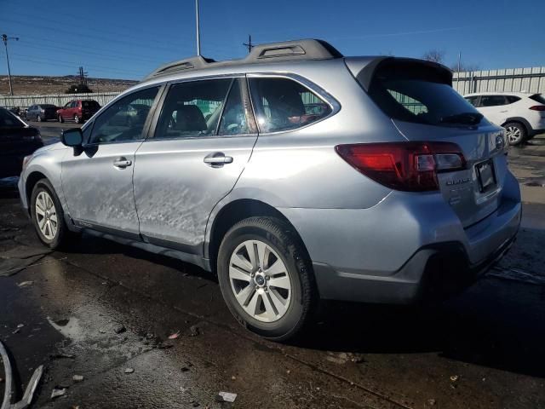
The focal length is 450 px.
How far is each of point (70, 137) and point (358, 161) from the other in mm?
3024

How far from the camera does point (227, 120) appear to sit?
3.22 meters

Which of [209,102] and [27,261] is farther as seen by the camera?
[27,261]

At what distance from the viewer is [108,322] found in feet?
10.9

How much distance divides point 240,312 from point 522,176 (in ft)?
26.8

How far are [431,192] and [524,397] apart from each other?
119 centimetres

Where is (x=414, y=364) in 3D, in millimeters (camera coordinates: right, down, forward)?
(856, 964, 2705)

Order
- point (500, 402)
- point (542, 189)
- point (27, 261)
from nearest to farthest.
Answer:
point (500, 402) → point (27, 261) → point (542, 189)

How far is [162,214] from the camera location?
3504mm

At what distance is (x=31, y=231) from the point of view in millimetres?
5992

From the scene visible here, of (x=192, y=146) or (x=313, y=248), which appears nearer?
(x=313, y=248)

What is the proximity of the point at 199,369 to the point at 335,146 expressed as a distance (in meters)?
1.55

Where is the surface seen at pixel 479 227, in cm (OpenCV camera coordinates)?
(124, 14, 269)

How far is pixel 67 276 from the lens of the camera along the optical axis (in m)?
4.29

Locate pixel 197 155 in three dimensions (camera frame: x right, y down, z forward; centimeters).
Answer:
(-53, -35, 321)

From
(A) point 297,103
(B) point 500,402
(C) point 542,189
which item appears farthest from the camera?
(C) point 542,189

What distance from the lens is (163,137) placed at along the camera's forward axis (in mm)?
3631

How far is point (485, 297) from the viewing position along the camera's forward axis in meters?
3.59

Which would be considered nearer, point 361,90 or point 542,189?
point 361,90

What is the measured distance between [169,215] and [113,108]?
1.46 metres

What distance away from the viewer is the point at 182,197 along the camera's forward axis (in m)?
3.30

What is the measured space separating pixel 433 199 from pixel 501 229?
0.80 meters

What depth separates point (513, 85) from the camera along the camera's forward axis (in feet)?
73.2
